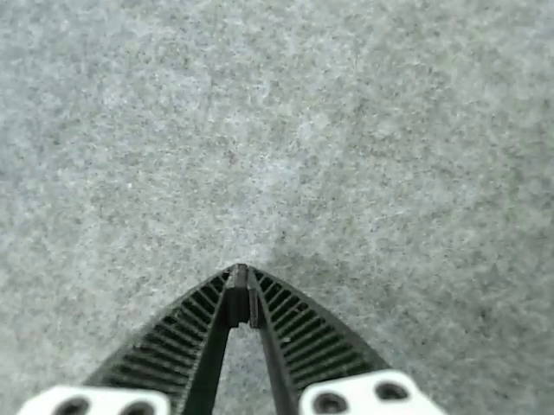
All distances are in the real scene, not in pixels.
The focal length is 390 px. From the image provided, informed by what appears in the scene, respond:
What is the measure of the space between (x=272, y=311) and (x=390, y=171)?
0.06m

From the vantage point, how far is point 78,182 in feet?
0.49

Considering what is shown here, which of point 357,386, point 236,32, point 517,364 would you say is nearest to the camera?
point 357,386

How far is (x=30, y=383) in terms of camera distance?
14.7 centimetres

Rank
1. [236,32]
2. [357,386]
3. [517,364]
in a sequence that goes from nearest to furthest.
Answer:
[357,386], [517,364], [236,32]

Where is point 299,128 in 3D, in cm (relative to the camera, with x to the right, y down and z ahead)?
(1.1, -2.6, 13.8)

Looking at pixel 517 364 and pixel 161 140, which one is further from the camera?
pixel 161 140

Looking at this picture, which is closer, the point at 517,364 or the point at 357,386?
the point at 357,386

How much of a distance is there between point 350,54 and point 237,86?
4.1cm

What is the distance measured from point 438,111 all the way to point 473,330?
7.1 cm

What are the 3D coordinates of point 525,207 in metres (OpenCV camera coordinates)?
(0.080, 0.001, 0.124)

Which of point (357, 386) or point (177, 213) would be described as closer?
point (357, 386)

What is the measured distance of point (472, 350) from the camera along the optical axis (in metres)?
0.12

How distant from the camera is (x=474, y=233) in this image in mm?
126

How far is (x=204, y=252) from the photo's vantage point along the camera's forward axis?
0.14 meters

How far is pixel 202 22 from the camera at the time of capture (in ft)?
0.48

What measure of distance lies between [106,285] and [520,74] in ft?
0.52

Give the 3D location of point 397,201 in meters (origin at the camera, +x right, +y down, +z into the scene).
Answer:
(0.043, -0.001, 0.130)

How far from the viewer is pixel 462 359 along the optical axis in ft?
0.41

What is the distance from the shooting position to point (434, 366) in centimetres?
12.5

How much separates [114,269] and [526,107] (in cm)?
15.1

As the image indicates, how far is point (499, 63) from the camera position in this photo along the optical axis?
129 millimetres

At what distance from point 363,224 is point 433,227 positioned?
0.02 m
